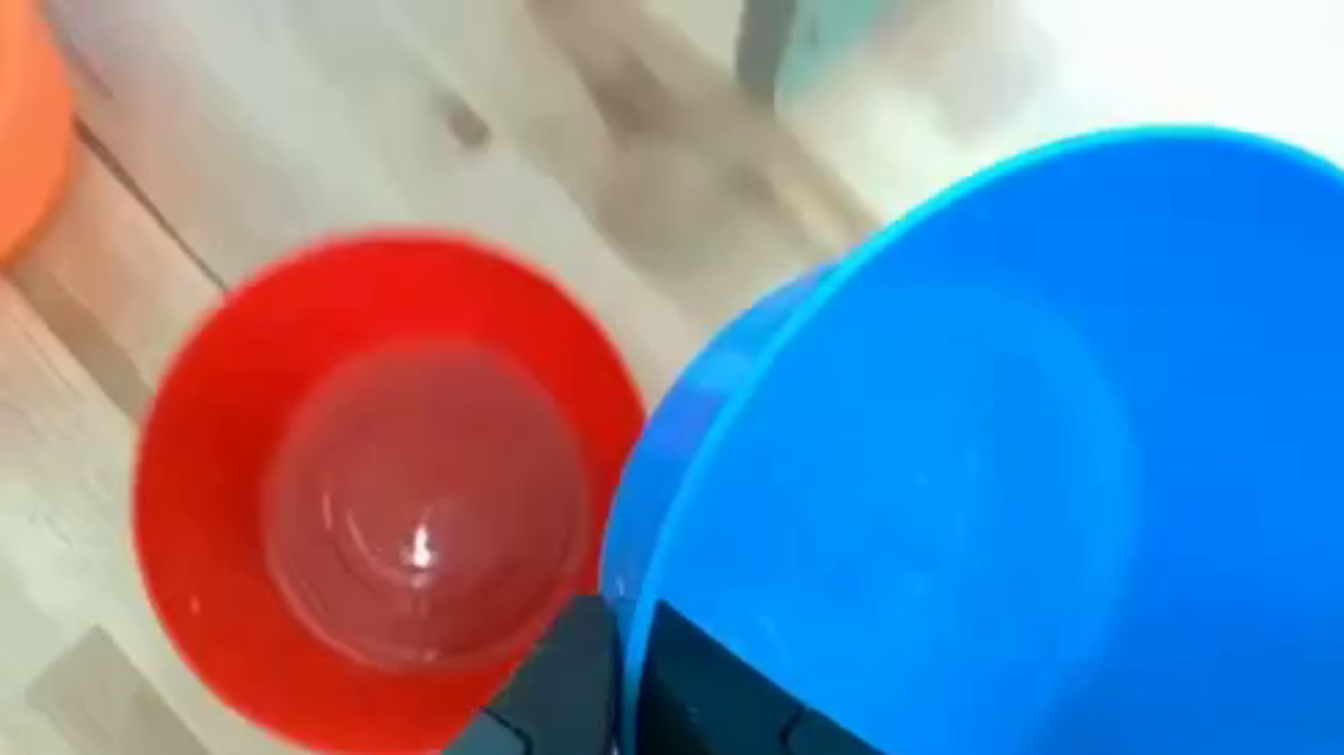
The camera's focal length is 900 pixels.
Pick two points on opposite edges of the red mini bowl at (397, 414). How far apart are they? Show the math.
Physical size ≈ 11.8 cm
Opposite edges: (196, 670), (556, 287)
Size in pixels = √((556 − 196)² + (670 − 287)²) = 526 px
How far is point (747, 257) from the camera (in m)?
0.246
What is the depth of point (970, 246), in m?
0.126
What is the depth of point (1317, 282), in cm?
11.6
